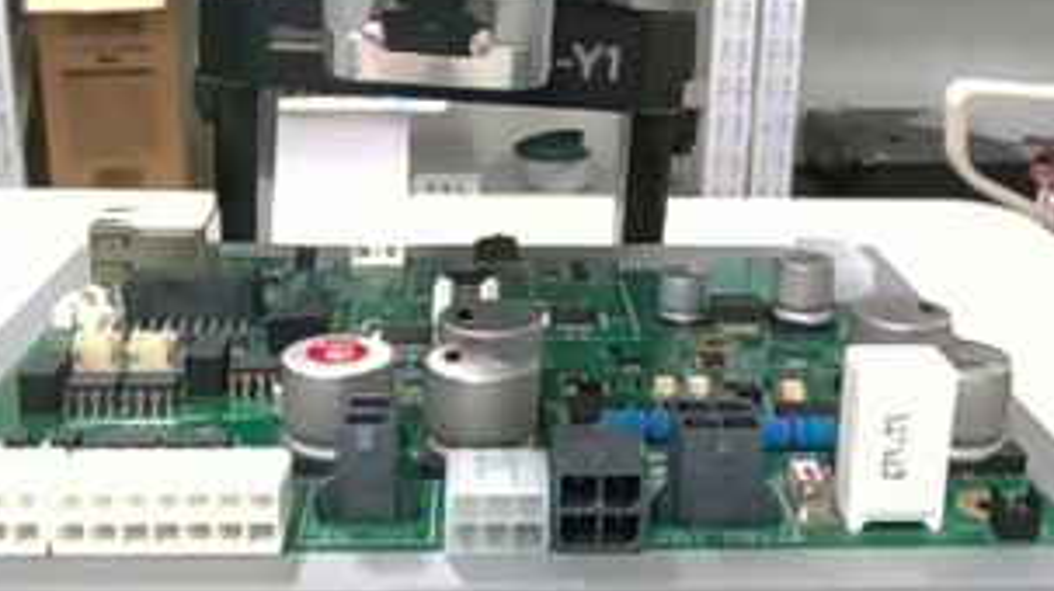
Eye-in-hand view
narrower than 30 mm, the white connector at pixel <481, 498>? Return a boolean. True
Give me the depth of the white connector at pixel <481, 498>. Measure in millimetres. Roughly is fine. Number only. 189
